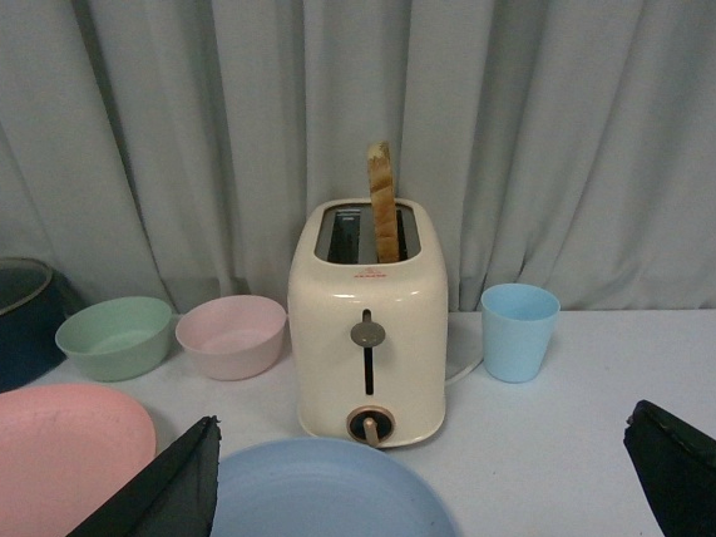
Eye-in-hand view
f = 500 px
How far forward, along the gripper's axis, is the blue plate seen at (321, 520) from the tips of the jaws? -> 165 mm
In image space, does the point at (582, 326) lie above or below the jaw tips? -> above
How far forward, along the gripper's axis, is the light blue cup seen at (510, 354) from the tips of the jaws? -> 323 mm
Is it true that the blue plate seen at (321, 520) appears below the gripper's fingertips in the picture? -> yep
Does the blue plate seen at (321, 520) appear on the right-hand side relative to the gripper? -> nope
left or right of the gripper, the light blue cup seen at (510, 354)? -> right
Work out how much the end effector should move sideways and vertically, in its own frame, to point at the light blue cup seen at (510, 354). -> right 135 mm, then down 214 mm
